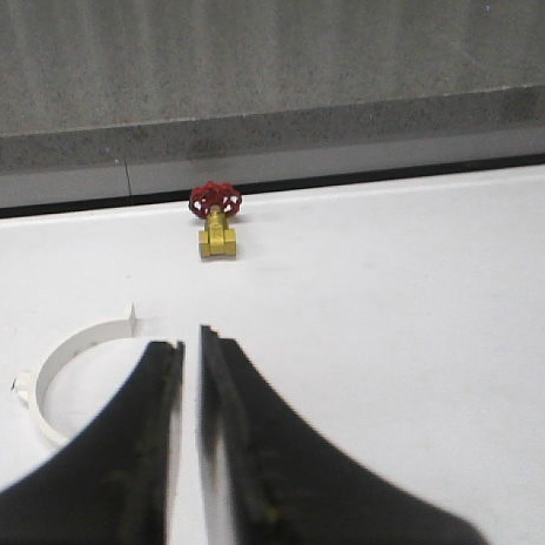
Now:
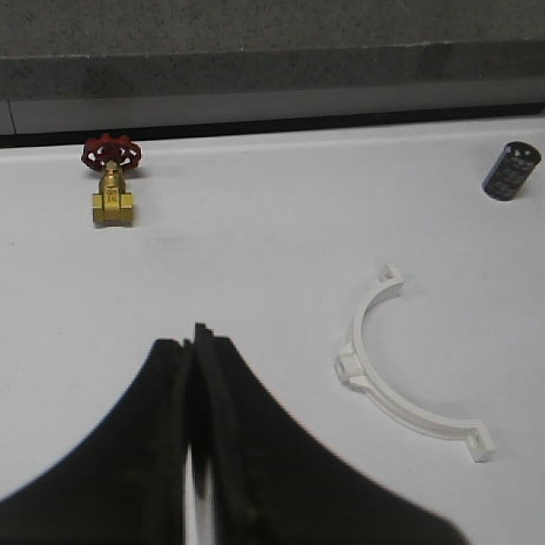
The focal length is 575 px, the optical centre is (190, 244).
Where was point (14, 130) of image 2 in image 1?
[130, 192]
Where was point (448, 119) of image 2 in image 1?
[541, 165]
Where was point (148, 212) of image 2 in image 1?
[251, 248]
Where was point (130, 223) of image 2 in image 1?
[235, 257]
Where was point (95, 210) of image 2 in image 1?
[202, 245]
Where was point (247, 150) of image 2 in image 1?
[340, 199]
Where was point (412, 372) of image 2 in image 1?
[533, 379]
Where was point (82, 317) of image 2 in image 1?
[192, 334]
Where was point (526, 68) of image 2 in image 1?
out of view
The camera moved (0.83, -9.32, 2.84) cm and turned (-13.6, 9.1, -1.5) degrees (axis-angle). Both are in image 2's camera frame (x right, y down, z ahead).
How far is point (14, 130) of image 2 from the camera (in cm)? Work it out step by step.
Match in image 1: (130, 192)
Lens distortion: small
With the camera's turn undone = (130, 192) rotated by (13.6, -9.1, 1.5) degrees = (32, 41)
Shift in y = 41 - 130 = -89 px
Pixels from centre = 41 - 244 = -203 px
Depth = (focal length · move down - pixels from centre · move ahead) / shift = (575 · (-9.32) - (-203) · 2.84) / (-89) = (-5359 - (-576.52)) / (-89) = -4782.48 / (-89) = 53.7 cm
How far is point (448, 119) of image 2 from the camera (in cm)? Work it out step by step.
Match in image 1: (541, 165)
Lens distortion: small
With the camera's turn undone = (541, 165) rotated by (13.6, -9.1, 1.5) degrees = (445, 39)
Shift in y = 39 - 119 = -80 px
Pixels from centre = 39 - 244 = -205 px
Depth = (focal length · move down - pixels from centre · move ahead) / shift = (575 · (-9.32) - (-205) · 2.84) / (-80) = (-5359 - (-582.2)) / (-80) = -4776.8 / (-80) = 59.7 cm
